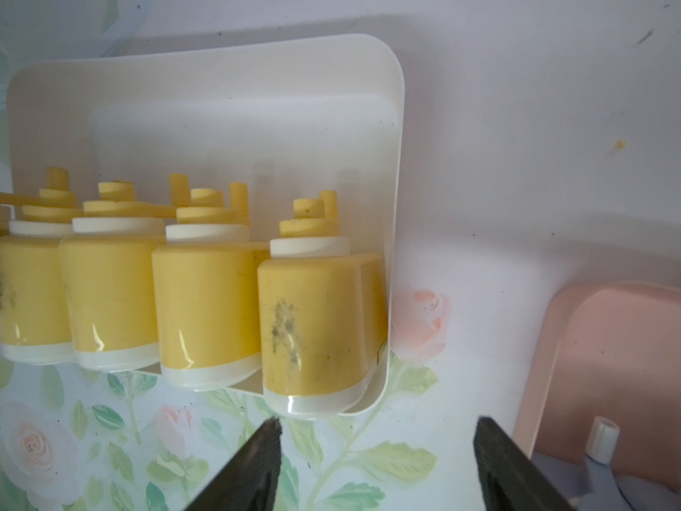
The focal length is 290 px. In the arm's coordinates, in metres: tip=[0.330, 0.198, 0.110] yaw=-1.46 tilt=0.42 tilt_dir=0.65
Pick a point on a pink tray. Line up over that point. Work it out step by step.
Pink tray: pixel (670, 360)
Going straight down, the gripper lands at: (412, 331)
Error right in the picture ≈ 0.144 m
Error up in the picture ≈ -0.003 m
Picture right, in the arm's axes = (cos(yaw), sin(yaw)) = (cos(-1.46), sin(-1.46)) = (0.111, -0.994)
Picture up, in the arm's axes = (-sin(yaw), cos(yaw)) = (0.994, 0.111)
Move = error right * picture right + error up * picture up = 0.144 * (0.111, -0.994) + (-0.003) * (0.994, 0.111) = (0.013, -0.143) m
Goal = tip + move = (0.330, 0.198) + (0.013, -0.143) = (0.343, 0.055) m
Length of the move = sqrt(0.013^2 + (-0.143)^2) = 0.144 m
Lined up before moving (within 0.02 m)? 0.144 >= 0.02, so no
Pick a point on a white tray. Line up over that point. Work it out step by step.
White tray: pixel (281, 118)
Going straight down, the gripper lands at: (412, 331)
Error right in the picture ≈ -0.091 m
Error up in the picture ≈ 0.132 m
Picture right, in the arm's axes = (cos(yaw), sin(yaw)) = (cos(-1.46), sin(-1.46)) = (0.111, -0.994)
Picture up, in the arm's axes = (-sin(yaw), cos(yaw)) = (0.994, 0.111)
Move = error right * picture right + error up * picture up = -0.091 * (0.111, -0.994) + 0.132 * (0.994, 0.111) = (0.121, 0.105) m
Goal = tip + move = (0.330, 0.198) + (0.121, 0.105) = (0.451, 0.303) m
Length of the move = sqrt(0.121^2 + 0.105^2) = 0.160 m
Lined up before moving (within 0.02 m)? 0.160 >= 0.02, so no
